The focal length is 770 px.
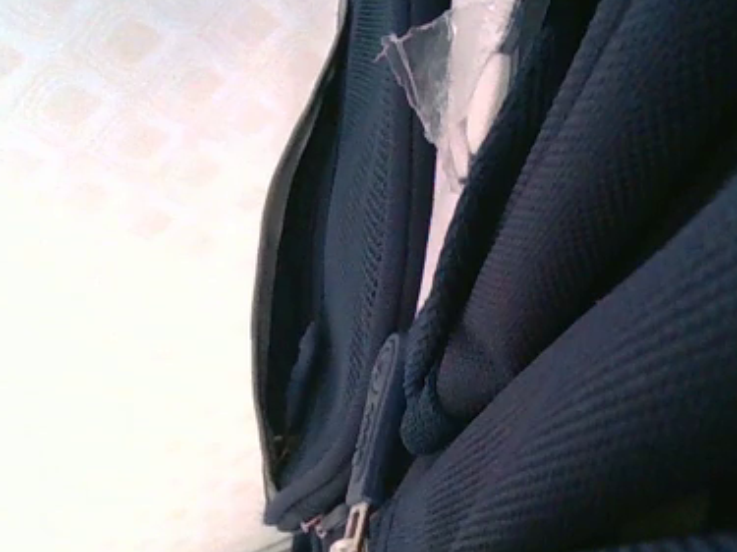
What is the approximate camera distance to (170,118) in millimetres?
468

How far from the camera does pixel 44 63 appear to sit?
41.4cm

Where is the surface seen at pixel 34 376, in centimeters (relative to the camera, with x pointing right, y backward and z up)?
(-22.9, -55.2, -7.0)

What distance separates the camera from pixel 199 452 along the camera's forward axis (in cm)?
71.9

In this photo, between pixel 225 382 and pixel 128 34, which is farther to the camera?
pixel 225 382

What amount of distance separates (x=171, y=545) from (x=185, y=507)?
70mm

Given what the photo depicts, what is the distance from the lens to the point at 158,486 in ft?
2.371

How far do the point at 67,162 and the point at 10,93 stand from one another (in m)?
0.051

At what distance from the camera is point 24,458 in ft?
1.989

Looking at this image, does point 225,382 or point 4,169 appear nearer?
point 4,169

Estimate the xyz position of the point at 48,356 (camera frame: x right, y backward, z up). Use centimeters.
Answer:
(-21.6, -54.5, -5.5)

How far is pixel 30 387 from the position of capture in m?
0.558

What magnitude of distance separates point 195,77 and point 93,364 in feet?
0.761

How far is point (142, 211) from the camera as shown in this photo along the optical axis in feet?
1.649

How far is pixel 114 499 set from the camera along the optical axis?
2.308ft

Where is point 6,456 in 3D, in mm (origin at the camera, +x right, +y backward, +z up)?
(-267, -595, -135)

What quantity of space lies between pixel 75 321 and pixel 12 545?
0.263 metres

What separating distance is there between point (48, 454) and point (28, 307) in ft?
0.531

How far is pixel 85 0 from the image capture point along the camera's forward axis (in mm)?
404
